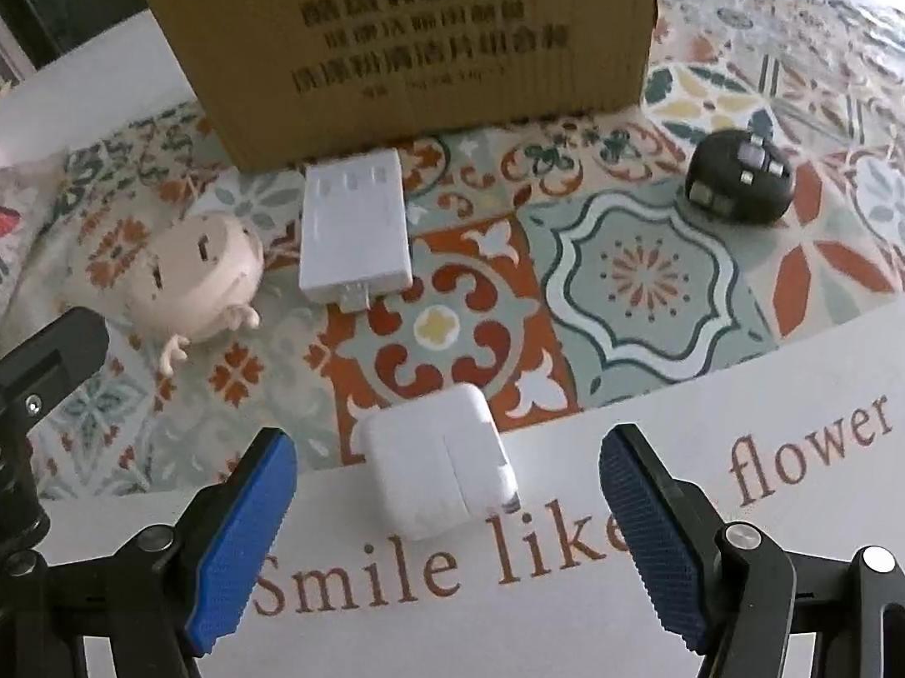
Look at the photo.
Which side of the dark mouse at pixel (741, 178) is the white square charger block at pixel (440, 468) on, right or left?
left

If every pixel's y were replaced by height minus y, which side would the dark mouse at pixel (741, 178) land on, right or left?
right

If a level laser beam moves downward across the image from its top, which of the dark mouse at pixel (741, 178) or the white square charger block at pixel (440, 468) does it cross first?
the dark mouse

